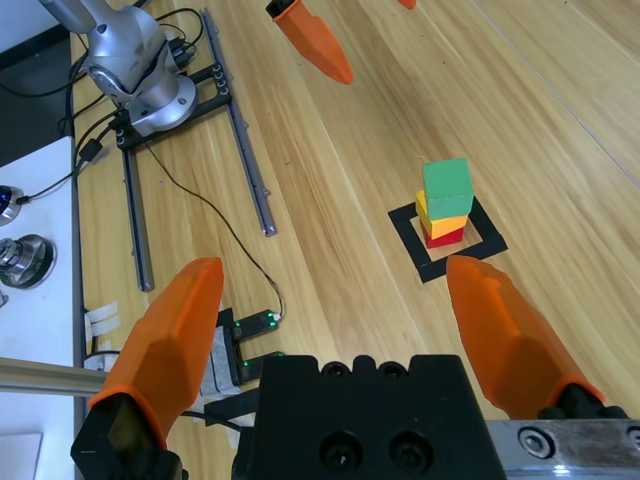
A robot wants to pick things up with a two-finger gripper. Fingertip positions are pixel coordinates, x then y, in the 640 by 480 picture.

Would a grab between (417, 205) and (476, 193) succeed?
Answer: Yes

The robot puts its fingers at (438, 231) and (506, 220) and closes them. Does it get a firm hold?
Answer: No

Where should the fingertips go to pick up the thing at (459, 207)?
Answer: [[413, 202], [480, 193]]

